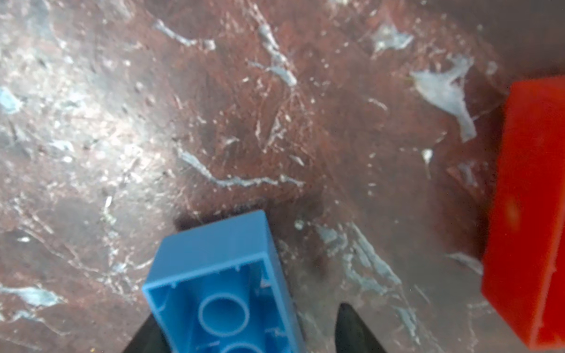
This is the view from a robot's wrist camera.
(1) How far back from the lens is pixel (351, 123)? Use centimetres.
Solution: ~9 centimetres
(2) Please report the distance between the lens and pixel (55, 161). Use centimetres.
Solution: ~9 centimetres
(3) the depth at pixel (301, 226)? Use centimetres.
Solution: ~10 centimetres
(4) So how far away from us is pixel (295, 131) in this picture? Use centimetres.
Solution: ~9 centimetres
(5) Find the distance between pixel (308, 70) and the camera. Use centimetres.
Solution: ~8 centimetres
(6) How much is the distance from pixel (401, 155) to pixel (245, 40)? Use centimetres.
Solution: ~5 centimetres
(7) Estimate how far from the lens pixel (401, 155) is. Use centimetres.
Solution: ~10 centimetres
